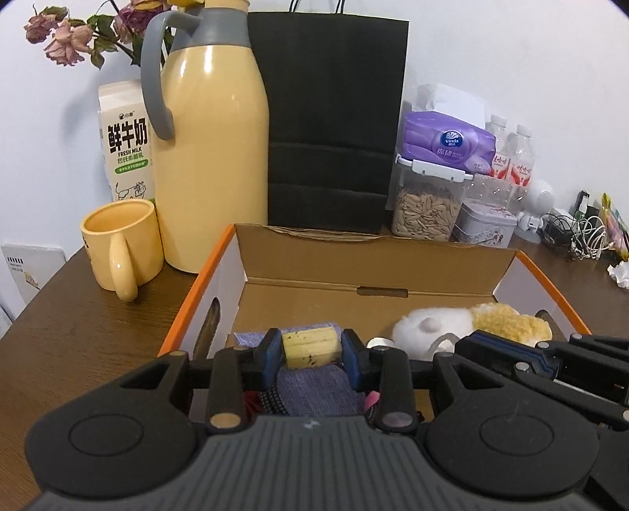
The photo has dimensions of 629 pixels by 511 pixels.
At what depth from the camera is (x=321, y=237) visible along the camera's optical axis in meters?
0.28

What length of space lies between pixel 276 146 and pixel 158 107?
8.32 inches

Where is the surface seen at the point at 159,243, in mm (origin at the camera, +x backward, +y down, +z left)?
(-314, -23, 181)

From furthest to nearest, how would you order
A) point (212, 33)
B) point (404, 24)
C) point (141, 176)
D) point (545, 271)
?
1. point (545, 271)
2. point (141, 176)
3. point (404, 24)
4. point (212, 33)

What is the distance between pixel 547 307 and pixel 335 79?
0.38 m

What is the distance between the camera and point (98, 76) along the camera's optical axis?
39.3 centimetres

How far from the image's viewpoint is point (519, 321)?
0.17 meters

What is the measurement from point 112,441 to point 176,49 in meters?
0.32

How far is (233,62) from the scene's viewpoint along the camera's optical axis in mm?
234

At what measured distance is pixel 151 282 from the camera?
304mm

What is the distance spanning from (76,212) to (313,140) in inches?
24.53

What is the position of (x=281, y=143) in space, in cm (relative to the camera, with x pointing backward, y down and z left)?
(-39.3, -17.0, 4.5)

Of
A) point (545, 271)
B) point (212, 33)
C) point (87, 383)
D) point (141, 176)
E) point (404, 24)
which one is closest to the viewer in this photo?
point (87, 383)

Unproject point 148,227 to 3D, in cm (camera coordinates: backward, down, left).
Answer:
(-28.3, -3.8, 17.9)

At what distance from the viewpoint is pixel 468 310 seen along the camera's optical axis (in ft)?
0.73

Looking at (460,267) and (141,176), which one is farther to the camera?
(141,176)

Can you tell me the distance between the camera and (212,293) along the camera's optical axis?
0.702 ft

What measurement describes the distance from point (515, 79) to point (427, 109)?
0.827ft

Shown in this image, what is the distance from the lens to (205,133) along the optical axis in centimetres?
24.6

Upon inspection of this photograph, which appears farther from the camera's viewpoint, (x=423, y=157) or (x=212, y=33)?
(x=423, y=157)

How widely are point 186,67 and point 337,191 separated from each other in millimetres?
272

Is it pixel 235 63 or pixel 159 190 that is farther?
pixel 159 190

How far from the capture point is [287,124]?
380 mm
